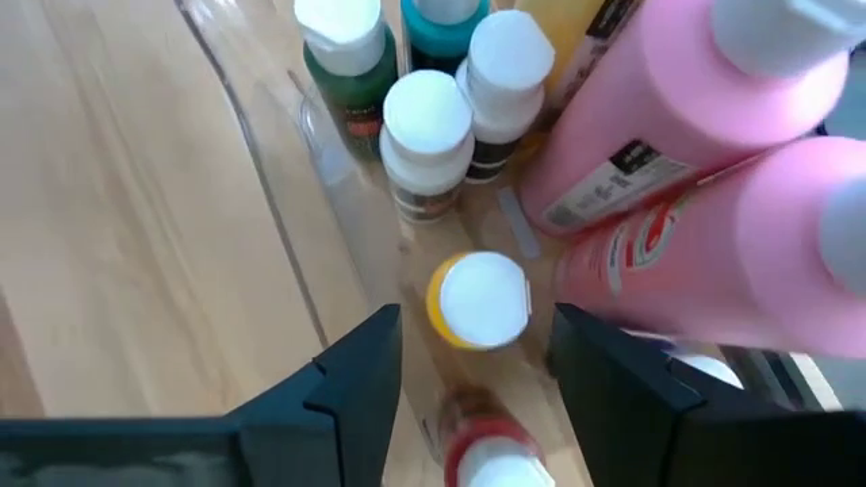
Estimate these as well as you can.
Operator: If the white cap near (476, 300) and the pink paint bottles near (690, 149) swapped places, would the white cap near (476, 300) end up farther left in the picture?
Robot: no
Operator: Working left-to-right across the frame, which of the pink paint bottles near (690, 149) and the white cap near (476, 300) gets handled last, the white cap near (476, 300) or the pink paint bottles near (690, 149)?
Robot: the pink paint bottles
